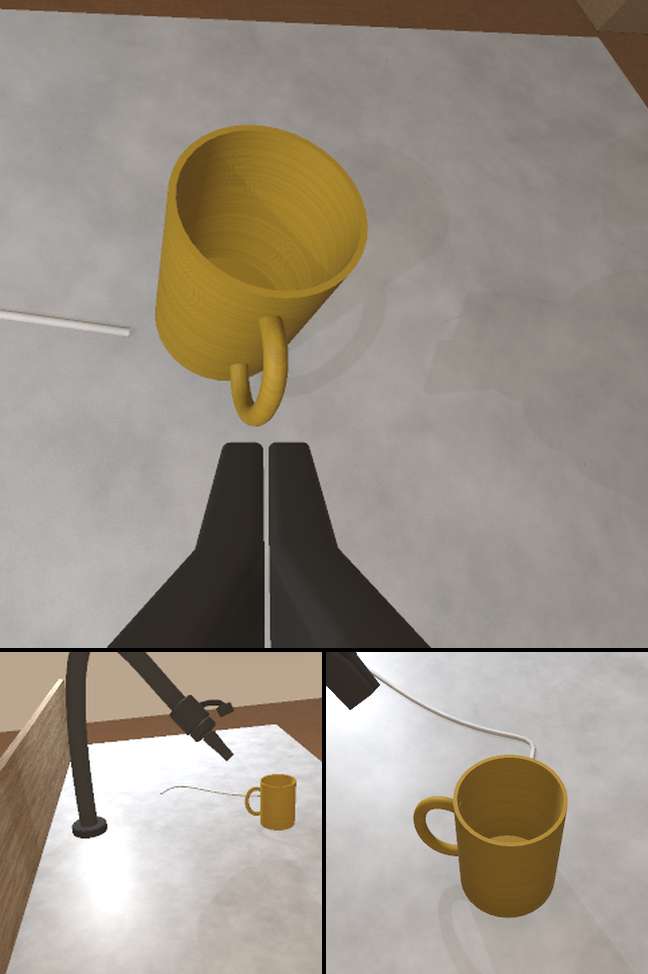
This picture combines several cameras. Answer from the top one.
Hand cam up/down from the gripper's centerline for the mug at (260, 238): Up
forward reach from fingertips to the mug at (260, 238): 0.198 meters
